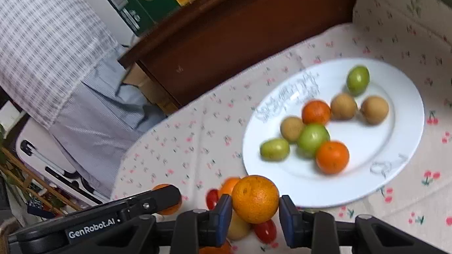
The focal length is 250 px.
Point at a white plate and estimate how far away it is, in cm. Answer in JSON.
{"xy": [382, 149], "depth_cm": 20.1}
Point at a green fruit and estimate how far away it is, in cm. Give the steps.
Pixel: (276, 149)
Edges: (259, 149), (289, 149)
Apparent size = 289 - 259 = 30 px
Physical size ≈ 3.1 cm
Depth = focal length * physical size / apparent size = 250 * 3.1 / 30 = 25.8 cm
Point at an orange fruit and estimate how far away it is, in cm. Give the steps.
Pixel: (254, 196)
Edges: (255, 175), (255, 223)
Apparent size = 223 - 175 = 48 px
Physical size ≈ 3.0 cm
Depth = focal length * physical size / apparent size = 250 * 3.0 / 48 = 15.6 cm
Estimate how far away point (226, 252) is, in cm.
21.2
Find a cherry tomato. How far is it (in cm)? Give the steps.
Pixel: (265, 231)
Edges: (256, 236), (276, 229)
Apparent size = sqrt((276 - 256)^2 + (236 - 229)^2) = 21 px
Physical size ≈ 1.9 cm
Depth = focal length * physical size / apparent size = 250 * 1.9 / 21 = 22.6 cm
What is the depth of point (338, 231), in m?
0.090
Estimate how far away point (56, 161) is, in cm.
68.9
